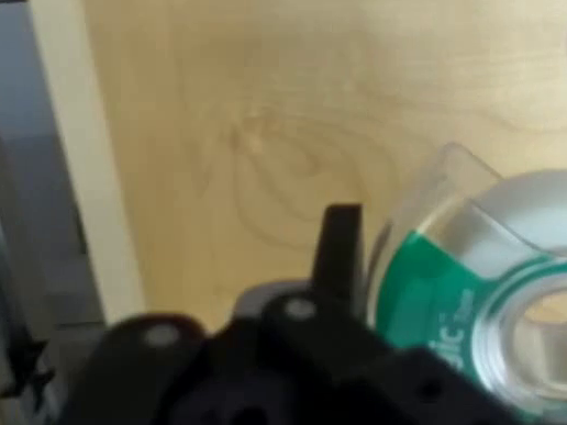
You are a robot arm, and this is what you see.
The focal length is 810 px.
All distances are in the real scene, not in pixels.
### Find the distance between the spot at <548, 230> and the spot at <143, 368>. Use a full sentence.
The distance from the spot at <548, 230> to the spot at <143, 368> is 8.3 cm.

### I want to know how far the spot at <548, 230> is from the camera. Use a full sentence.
The spot at <548, 230> has a depth from the camera of 15.2 cm.

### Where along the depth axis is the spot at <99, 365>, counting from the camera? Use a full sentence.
Measured from the camera, the spot at <99, 365> is 11.0 cm away.

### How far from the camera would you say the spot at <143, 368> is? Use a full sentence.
The spot at <143, 368> sits 10.8 cm from the camera.

